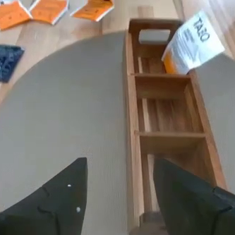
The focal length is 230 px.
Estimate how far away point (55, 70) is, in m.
0.33
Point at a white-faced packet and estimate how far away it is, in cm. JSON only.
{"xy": [195, 42], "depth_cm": 26.0}
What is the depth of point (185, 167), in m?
0.24
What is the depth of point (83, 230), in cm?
21.6
